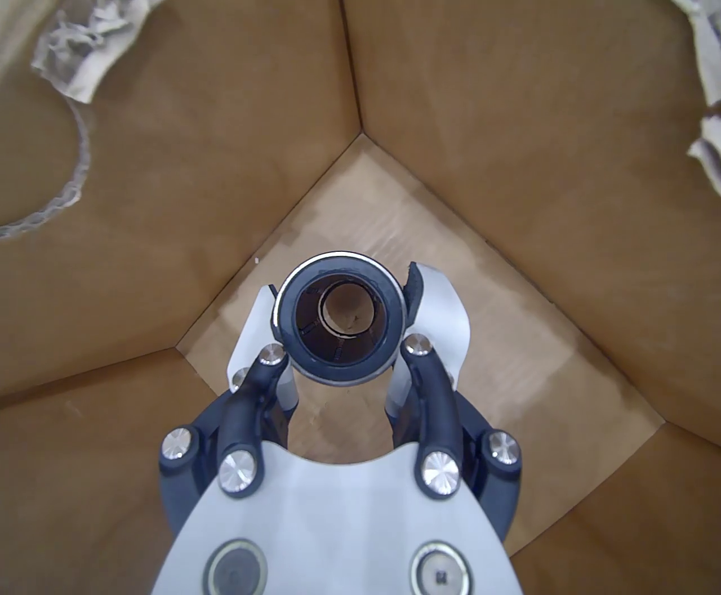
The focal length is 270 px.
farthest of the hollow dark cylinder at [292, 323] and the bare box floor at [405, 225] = The bare box floor
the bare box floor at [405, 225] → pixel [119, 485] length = 0.210m
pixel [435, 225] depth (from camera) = 0.180m
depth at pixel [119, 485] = 0.115m
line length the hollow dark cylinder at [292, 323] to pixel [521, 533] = 0.233m
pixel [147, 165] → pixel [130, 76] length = 0.029m
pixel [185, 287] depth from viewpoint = 0.161m
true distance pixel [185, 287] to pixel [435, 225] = 0.165m
